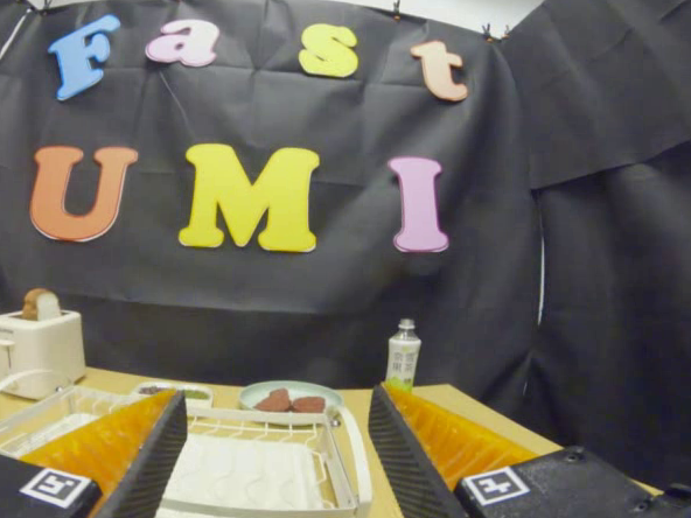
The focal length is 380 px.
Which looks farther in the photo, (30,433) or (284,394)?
(284,394)

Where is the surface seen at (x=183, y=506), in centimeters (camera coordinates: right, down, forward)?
(-11.6, 23.5, 21.7)

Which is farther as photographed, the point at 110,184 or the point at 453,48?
the point at 453,48

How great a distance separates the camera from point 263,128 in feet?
3.167

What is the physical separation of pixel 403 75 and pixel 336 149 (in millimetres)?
434

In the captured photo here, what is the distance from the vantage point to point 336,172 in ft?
3.330

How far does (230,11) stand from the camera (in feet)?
3.122

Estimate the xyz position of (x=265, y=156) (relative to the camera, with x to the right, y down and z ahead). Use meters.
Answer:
(-0.208, -0.315, 0.960)

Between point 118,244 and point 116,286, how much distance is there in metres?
0.124

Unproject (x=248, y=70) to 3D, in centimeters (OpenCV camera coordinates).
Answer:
(-26.9, -64.7, 96.3)

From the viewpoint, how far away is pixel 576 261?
95.6cm

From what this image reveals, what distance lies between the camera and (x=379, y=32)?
112.4 centimetres

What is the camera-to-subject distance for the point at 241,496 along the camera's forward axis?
32.0 cm

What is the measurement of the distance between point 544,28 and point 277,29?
0.964m

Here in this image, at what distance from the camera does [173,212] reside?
0.878 m

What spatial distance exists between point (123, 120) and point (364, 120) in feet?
2.319

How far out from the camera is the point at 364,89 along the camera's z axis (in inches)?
42.50

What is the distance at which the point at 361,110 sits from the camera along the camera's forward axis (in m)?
1.068

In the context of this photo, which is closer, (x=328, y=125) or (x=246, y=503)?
(x=246, y=503)

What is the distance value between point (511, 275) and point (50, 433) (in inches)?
47.13

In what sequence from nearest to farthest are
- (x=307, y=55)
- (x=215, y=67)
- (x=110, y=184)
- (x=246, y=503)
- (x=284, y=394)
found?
1. (x=246, y=503)
2. (x=284, y=394)
3. (x=110, y=184)
4. (x=215, y=67)
5. (x=307, y=55)

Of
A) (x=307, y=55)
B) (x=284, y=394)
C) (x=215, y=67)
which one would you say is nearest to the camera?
(x=284, y=394)

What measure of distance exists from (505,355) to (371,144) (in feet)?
2.749
